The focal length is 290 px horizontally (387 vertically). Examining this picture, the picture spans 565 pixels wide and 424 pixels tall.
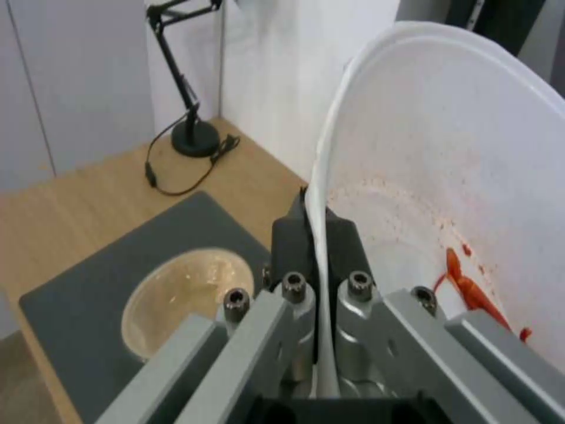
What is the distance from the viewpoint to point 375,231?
198 mm

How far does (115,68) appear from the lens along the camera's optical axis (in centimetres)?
108.3

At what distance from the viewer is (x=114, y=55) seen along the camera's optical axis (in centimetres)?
106.5

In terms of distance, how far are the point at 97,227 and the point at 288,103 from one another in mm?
543

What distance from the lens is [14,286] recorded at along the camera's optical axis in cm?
50.3

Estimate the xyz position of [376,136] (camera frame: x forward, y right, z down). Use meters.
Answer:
(0.187, 0.060, -0.037)

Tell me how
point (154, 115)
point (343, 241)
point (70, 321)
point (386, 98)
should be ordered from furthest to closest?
point (154, 115) → point (70, 321) → point (386, 98) → point (343, 241)

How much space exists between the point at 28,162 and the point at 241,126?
733 millimetres

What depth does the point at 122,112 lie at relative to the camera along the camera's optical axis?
117.1cm

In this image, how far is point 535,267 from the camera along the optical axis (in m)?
0.186

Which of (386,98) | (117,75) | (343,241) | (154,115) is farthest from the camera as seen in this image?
(154,115)

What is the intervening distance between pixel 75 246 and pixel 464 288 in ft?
2.193

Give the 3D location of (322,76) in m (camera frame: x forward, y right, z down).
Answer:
(0.751, 0.099, -0.268)

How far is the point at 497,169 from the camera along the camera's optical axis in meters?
0.192

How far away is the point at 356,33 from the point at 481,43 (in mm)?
550

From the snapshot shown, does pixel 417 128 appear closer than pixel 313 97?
Yes

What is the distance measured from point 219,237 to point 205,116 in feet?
1.715

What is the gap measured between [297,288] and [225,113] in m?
1.011

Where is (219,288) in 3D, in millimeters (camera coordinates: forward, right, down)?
(543, -124, 108)

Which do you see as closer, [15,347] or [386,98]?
[386,98]

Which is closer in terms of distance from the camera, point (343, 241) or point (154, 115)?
point (343, 241)

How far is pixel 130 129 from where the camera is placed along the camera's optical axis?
122.7cm

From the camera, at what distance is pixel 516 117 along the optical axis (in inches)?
7.03
